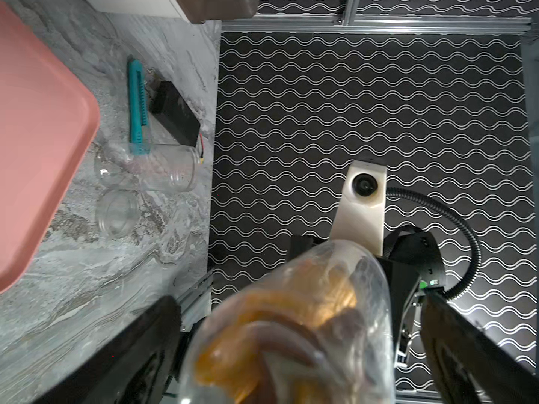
### how much to move the arm left or right and up or down so it lines up with the pink tray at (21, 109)
Give it in centimetres. Roughly is fine. Use signs: + is right and up.
-27, +2

### Along the line the hand is pointing, how far ahead of the fingertips does the pink tray lie (centimetres)? Roughly is fine.
18

